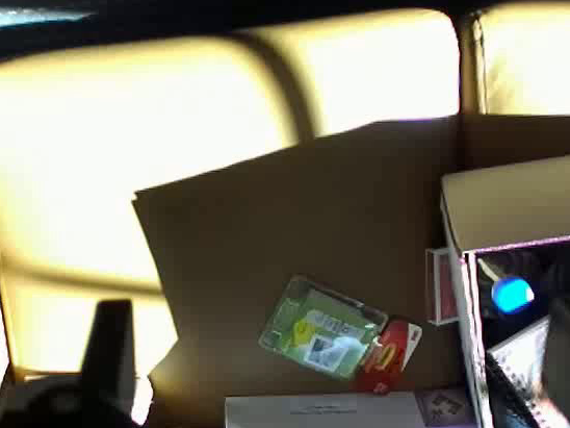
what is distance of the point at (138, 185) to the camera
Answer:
Looks like 892 millimeters.
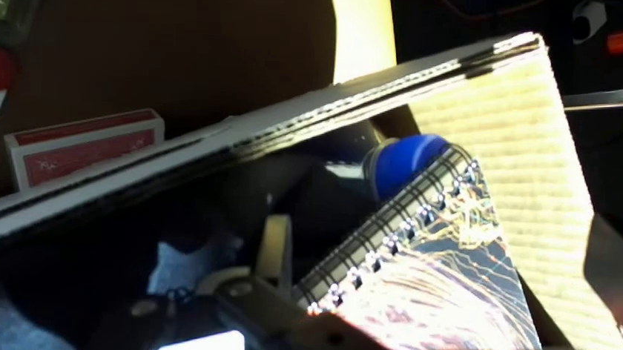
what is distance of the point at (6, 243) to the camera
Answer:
Looks like 119 millimeters.
